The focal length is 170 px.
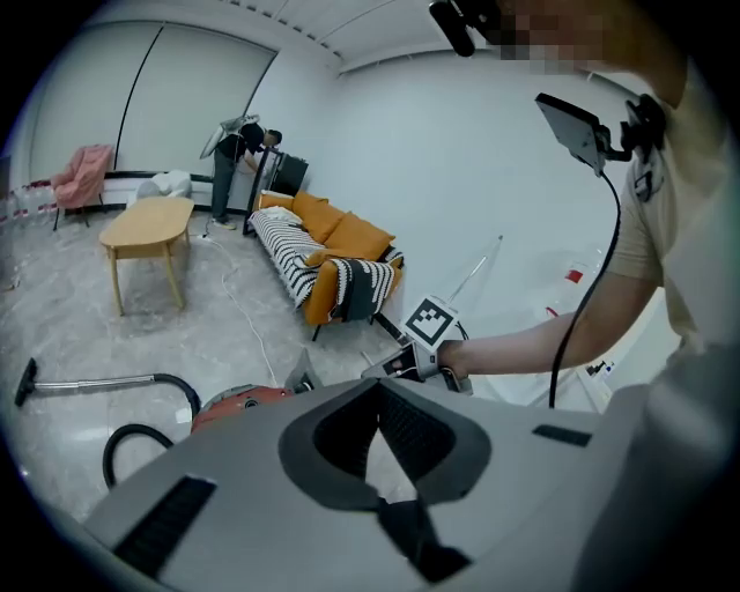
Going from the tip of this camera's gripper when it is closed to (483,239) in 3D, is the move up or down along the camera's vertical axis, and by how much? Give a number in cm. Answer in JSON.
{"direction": "up", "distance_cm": 40.0}

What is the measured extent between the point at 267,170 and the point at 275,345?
1999 millimetres

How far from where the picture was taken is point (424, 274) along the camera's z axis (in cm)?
125.0

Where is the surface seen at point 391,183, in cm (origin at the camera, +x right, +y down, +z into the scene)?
(15.6, -95.5, 134.9)

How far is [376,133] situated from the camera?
4.545 feet

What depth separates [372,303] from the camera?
114.3 centimetres

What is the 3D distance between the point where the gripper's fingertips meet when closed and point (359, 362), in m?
1.073

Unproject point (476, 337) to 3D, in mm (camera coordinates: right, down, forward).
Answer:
(681, 277, 1042)

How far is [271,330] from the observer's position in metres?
0.991

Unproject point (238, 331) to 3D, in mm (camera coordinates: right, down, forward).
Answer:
(-777, 210, 863)

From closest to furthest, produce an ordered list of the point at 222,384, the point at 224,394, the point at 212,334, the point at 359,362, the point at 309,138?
the point at 224,394 < the point at 222,384 < the point at 212,334 < the point at 359,362 < the point at 309,138

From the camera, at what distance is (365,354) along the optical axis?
1.171 metres

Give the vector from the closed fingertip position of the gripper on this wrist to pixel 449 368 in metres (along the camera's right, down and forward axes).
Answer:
(0.110, 0.060, 0.139)

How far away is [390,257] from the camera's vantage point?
4.217ft

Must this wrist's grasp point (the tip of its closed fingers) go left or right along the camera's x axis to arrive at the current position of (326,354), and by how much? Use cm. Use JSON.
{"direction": "left", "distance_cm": 29.7}

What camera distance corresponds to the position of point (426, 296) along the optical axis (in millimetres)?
258

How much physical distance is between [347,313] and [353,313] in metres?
0.048

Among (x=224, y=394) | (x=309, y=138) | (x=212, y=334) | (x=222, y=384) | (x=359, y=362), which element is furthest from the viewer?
(x=309, y=138)

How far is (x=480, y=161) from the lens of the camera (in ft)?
2.942

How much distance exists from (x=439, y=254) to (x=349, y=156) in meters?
1.510

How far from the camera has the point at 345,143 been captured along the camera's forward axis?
5.472ft

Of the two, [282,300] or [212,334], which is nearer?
[212,334]

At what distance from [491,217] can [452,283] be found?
49.7 cm

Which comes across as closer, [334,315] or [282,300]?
[334,315]

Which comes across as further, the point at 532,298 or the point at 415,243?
the point at 415,243

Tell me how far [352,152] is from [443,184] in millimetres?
1188

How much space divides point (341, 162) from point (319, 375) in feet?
6.999
